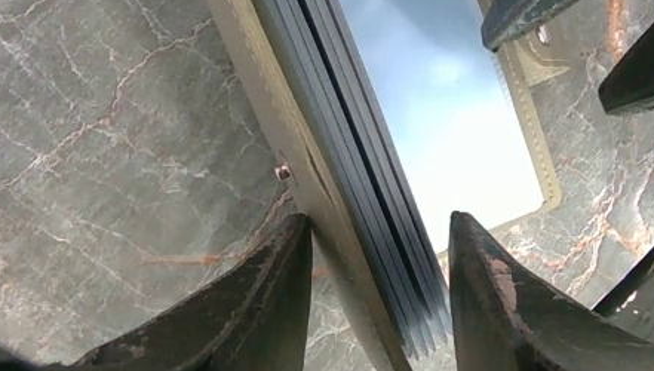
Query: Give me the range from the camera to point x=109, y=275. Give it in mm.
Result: Estimated at 191mm.
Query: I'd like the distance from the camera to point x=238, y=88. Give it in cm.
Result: Somewhere near 19.3cm.
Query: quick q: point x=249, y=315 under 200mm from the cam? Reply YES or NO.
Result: YES
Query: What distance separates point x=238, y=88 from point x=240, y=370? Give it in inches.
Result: They're about 5.0in apart.
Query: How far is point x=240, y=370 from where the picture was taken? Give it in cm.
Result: That's 7.7cm.
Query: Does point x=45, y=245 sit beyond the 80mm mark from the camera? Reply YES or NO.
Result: YES
